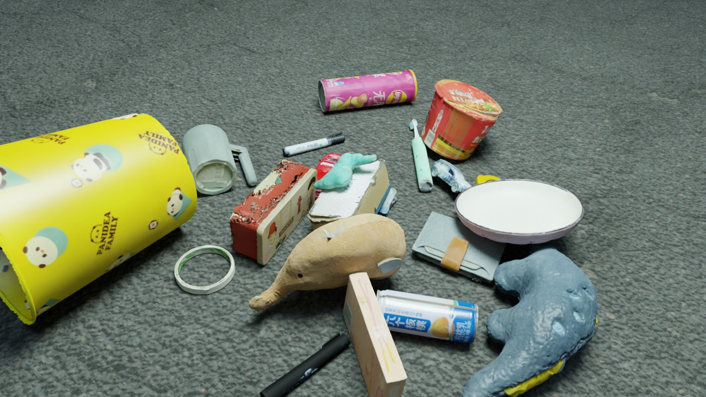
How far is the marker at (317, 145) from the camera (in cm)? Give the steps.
Edge pixels: (282, 152), (344, 137)
Real size across the view ≈ 12.6 cm
Size in the image = √((344 − 282)² + (152 − 137)²) = 64 px
Focal length ≈ 510 px
Distance = focal length × real size / size in the image = 510 × 12.6 / 64 = 100.4 cm
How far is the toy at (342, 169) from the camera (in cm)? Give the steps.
Edge pixels: (314, 186), (376, 155)
Real size across the view ≈ 11.3 cm
Size in the image = √((376 − 314)² + (186 − 155)²) = 69 px
Distance = focal length × real size / size in the image = 510 × 11.3 / 69 = 83.5 cm
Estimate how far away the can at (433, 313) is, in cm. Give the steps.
Edge pixels: (380, 308), (477, 324)
Real size across the view ≈ 13.2 cm
Size in the image = √((477 − 380)² + (324 − 308)²) = 98 px
Distance = focal length × real size / size in the image = 510 × 13.2 / 98 = 68.7 cm
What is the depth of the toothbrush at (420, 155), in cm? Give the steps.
Edge pixels: (415, 118), (426, 192)
Real size across the view ≈ 14.5 cm
Size in the image = √((426 − 415)² + (192 − 118)²) = 75 px
Distance = focal length × real size / size in the image = 510 × 14.5 / 75 = 98.6 cm
